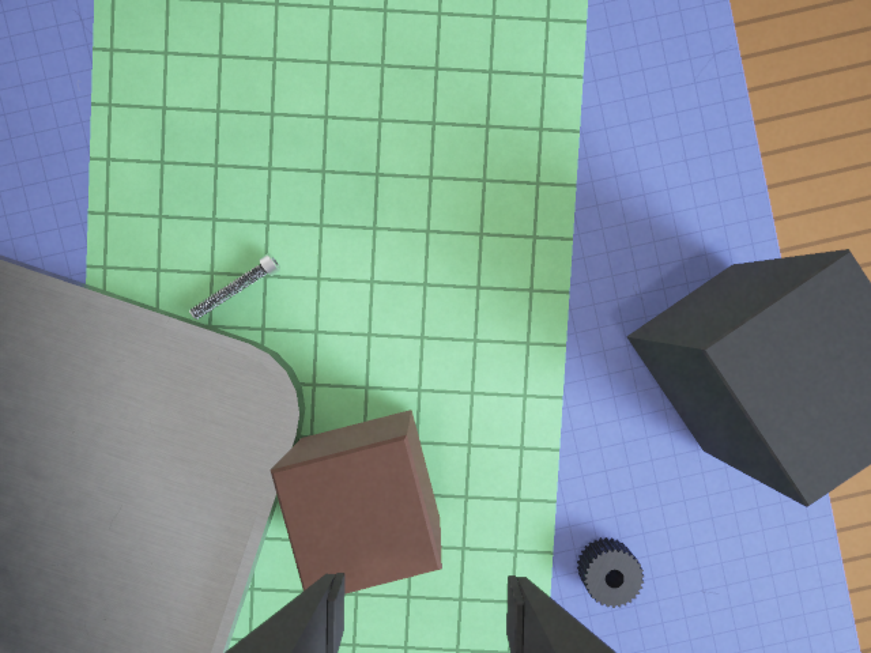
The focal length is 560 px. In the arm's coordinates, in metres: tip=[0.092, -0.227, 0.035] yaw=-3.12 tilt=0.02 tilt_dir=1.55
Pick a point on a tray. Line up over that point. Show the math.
Tray: at (129, 470)
Going straight down, the gripper lands at: (427, 526)
Gap right in the image ≈ -0.137 m
Gap up in the image ≈ 0.004 m
Image right, in the arm's axes = (cos(yaw), sin(yaw)) = (cos(-3.12), sin(-3.12)) = (-1.000, -0.022)
Image up, in the arm's axes = (-sin(yaw), cos(yaw)) = (0.022, -1.000)
Move = gap right × image right + gap up × image up = -0.137 × (-1.000, -0.022) + 0.004 × (0.022, -1.000) = (0.137, -0.001) m
Target = tip + move = (0.092, -0.227) + (0.137, -0.001) = (0.229, -0.228) m
Distance to move = √(0.137² + (-0.001)²) = 0.137 m
Already lined up (within 0.02 m)? 0.137 ≥ 0.02, so no
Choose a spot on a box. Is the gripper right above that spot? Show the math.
Box: at (773, 369)
Going straight down, the gripper lands at: (427, 526)
Gap right in the image ≈ 0.113 m
Gap up in the image ≈ 0.064 m
Image right, in the arm's axes = (cos(yaw), sin(yaw)) = (cos(-3.12), sin(-3.12)) = (-1.000, -0.022)
Image up, in the arm's axes = (-sin(yaw), cos(yaw)) = (0.022, -1.000)
Move = gap right × image right + gap up × image up = 0.113 × (-1.000, -0.022) + 0.064 × (0.022, -1.000) = (-0.112, -0.066) m
Target = tip + move = (0.092, -0.227) + (-0.112, -0.066) = (-0.020, -0.293) m
Distance to move = √((-0.112)² + (-0.066)²) = 0.130 m
Lined up (within 0.02 m)? 0.130 ≥ 0.02, so no
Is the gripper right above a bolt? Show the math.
Bolt: at (237, 286)
Going straight down, the gripper lands at: (427, 526)
Gap right in the image ≈ -0.087 m
Gap up in the image ≈ 0.089 m
Image right, in the arm's axes = (cos(yaw), sin(yaw)) = (cos(-3.12), sin(-3.12)) = (-1.000, -0.022)
Image up, in the arm's axes = (-sin(yaw), cos(yaw)) = (0.022, -1.000)
Move = gap right × image right + gap up × image up = -0.087 × (-1.000, -0.022) + 0.089 × (0.022, -1.000) = (0.089, -0.087) m
Target = tip + move = (0.092, -0.227) + (0.089, -0.087) = (0.181, -0.314) m
Distance to move = √(0.089² + (-0.087)²) = 0.124 m
Lined up (within 0.02 m)? 0.124 ≥ 0.02, so no
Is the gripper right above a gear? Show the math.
Gear: at (617, 580)
Going straight down, the gripper lands at: (427, 526)
Gap right in the image ≈ 0.087 m
Gap up in the image ≈ -0.042 m
Image right, in the arm's axes = (cos(yaw), sin(yaw)) = (cos(-3.12), sin(-3.12)) = (-1.000, -0.022)
Image up, in the arm's axes = (-sin(yaw), cos(yaw)) = (0.022, -1.000)
Move = gap right × image right + gap up × image up = 0.087 × (-1.000, -0.022) + (-0.042) × (0.022, -1.000) = (-0.088, 0.040) m
Target = tip + move = (0.092, -0.227) + (-0.088, 0.040) = (0.004, -0.187) m
Distance to move = √((-0.088)² + 0.040²) = 0.097 m
Lined up (within 0.02 m)? 0.097 ≥ 0.02, so no
